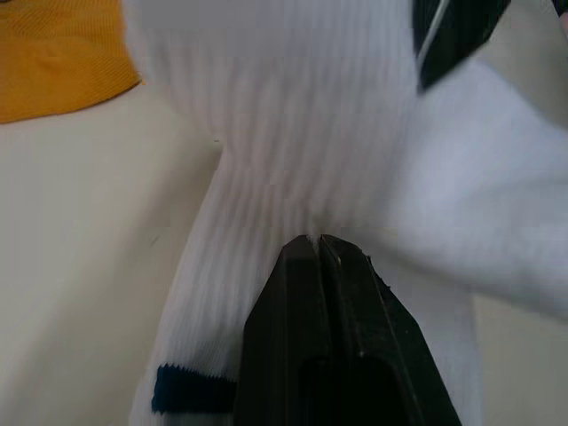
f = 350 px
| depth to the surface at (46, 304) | 3.6 inches. |
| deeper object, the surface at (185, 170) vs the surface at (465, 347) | The surface at (185, 170). |
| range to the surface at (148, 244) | 4.0 inches. |
